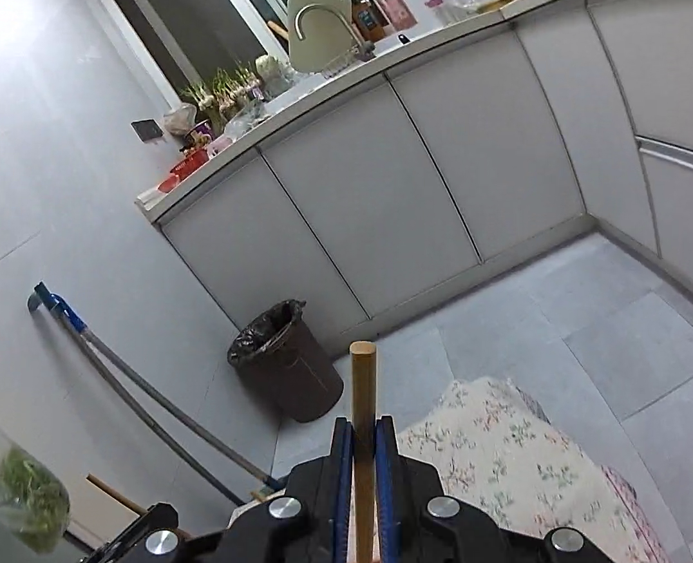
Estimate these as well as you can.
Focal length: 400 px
Input: Which of the spot at (323, 371) and the spot at (161, 336) is at the greater distance from the camera?
Output: The spot at (323, 371).
Input: Please estimate how far the spot at (49, 192) lies from the spot at (161, 336).
Output: 0.488 meters.
Input: depth of the spot at (362, 335)
Output: 1.322 meters.
Input: Camera distance of the spot at (316, 417)?
Output: 1.152 meters.
Input: Please tell me whether the spot at (49, 192) or the spot at (266, 64) is farther from the camera.
Output: The spot at (266, 64).
Input: How far away does the spot at (110, 300) sit from the point where this was shot?
Output: 0.830 meters.
